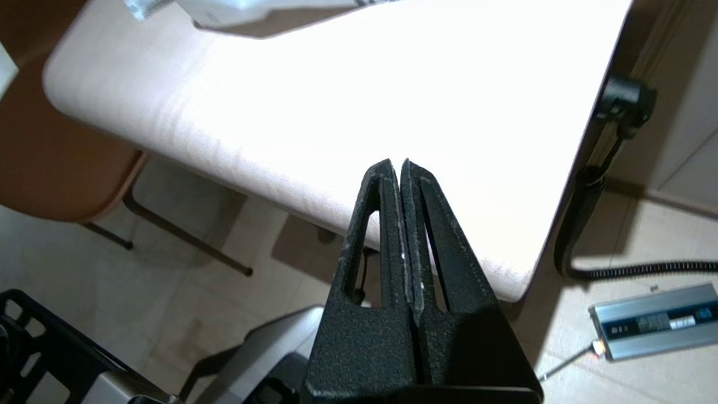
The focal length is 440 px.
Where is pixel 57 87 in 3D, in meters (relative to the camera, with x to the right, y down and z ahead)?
(-0.292, -0.111, 0.421)

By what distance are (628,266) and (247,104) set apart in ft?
2.755

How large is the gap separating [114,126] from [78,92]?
5.8 centimetres

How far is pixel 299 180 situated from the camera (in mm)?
315

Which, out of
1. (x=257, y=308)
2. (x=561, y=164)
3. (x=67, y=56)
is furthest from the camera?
(x=257, y=308)

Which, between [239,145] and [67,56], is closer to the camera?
[239,145]

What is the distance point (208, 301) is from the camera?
1.153 metres

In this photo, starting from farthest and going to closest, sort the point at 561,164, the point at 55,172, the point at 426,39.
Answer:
the point at 55,172, the point at 426,39, the point at 561,164

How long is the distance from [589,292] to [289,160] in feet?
2.597

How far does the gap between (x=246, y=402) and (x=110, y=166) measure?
47.1cm

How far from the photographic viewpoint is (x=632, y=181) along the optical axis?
0.852 meters

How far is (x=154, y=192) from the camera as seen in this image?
131.4cm

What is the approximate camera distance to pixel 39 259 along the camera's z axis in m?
1.392

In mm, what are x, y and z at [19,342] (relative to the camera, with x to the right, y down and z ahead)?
(-415, 171, 542)

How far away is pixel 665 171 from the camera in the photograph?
0.765 metres

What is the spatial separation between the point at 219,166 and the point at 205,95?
0.208ft

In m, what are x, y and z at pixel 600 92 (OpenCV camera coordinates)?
(0.153, -0.070, 0.276)

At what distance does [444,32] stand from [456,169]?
108 millimetres

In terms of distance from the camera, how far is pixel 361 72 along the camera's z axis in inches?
12.78

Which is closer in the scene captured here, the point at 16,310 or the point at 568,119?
the point at 568,119

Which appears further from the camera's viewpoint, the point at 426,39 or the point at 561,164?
the point at 426,39

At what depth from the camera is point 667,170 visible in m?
0.758

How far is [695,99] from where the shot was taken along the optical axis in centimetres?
57.0
